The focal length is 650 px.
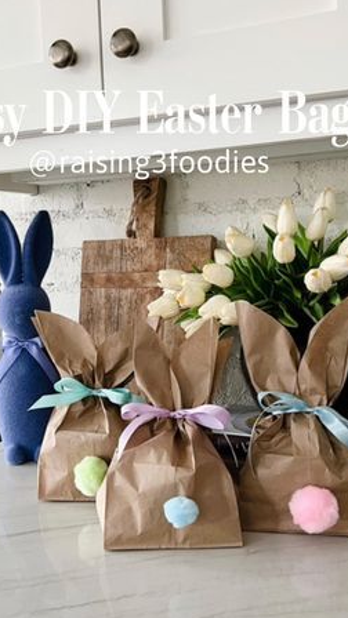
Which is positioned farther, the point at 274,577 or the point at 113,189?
the point at 113,189

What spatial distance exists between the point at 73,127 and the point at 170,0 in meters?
0.20

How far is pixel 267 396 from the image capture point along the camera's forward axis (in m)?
0.78

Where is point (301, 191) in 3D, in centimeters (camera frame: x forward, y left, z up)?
(111, -22, 20)

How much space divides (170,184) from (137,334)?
18.9 inches

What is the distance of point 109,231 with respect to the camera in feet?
4.09

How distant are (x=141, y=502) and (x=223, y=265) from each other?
0.41 m

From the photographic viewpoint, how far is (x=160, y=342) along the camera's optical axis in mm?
799

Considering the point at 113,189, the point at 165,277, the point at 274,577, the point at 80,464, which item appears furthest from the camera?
the point at 113,189

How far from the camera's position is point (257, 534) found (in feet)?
2.52

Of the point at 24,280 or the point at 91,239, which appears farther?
the point at 91,239

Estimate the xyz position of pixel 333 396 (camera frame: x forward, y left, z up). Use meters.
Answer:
(0.77, -0.19, -0.10)

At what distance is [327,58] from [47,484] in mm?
648

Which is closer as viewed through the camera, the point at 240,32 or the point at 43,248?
the point at 240,32

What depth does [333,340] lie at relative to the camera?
76cm

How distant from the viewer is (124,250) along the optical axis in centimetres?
119

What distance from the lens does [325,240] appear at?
1.08 meters

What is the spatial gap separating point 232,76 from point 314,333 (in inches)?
12.7

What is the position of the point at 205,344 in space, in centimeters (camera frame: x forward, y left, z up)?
(78, -4, -4)

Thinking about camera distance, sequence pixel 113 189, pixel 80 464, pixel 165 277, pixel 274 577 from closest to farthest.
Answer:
pixel 274 577, pixel 80 464, pixel 165 277, pixel 113 189

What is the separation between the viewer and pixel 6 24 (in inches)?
35.2

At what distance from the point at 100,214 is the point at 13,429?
45 cm

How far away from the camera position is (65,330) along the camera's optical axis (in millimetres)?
892
